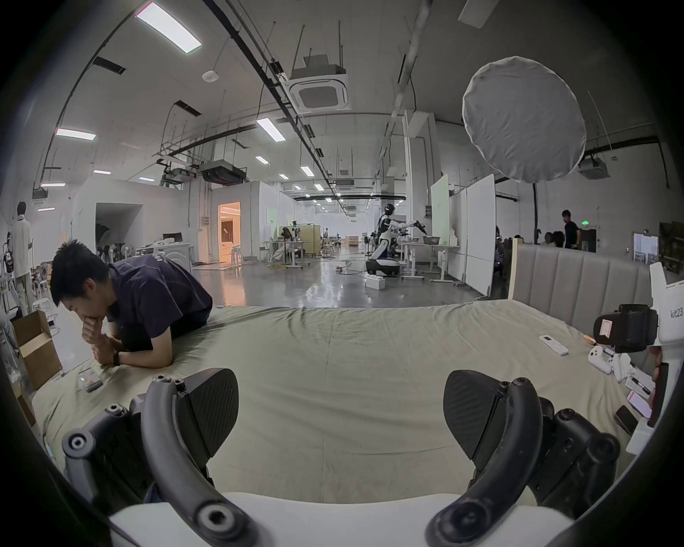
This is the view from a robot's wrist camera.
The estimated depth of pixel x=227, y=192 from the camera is 630 cm.
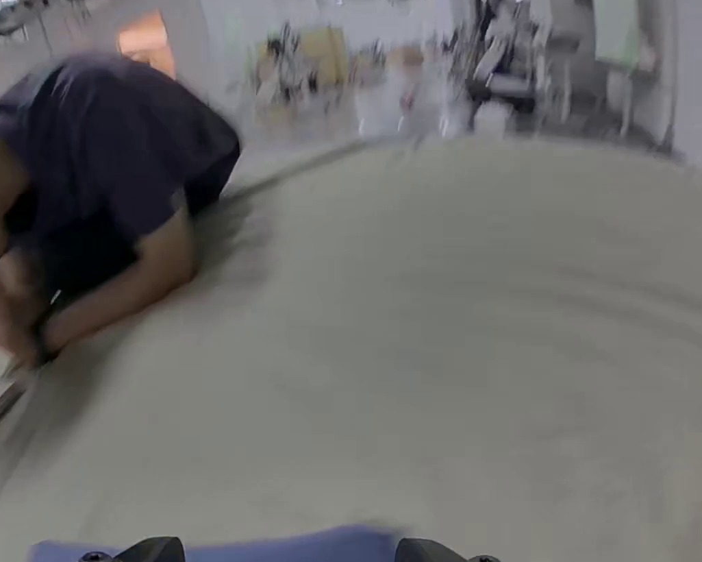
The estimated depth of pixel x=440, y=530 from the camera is 18 cm.
